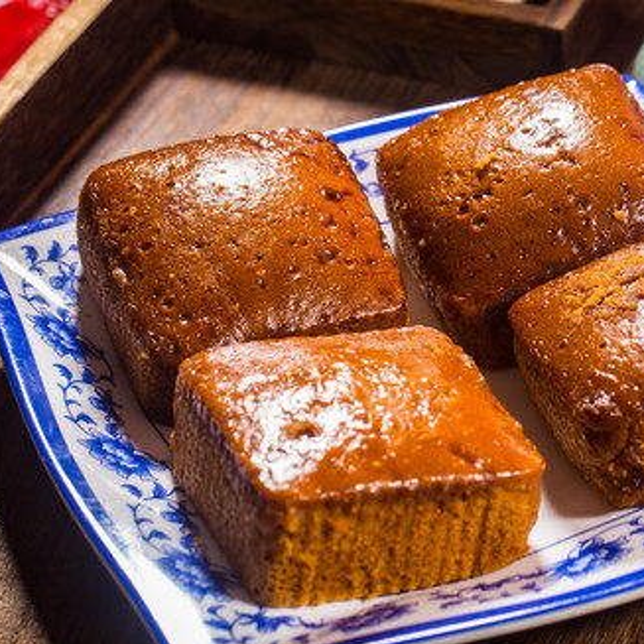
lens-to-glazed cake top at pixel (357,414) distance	0.34 m
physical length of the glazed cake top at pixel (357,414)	0.07 m
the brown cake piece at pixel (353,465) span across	0.05 m
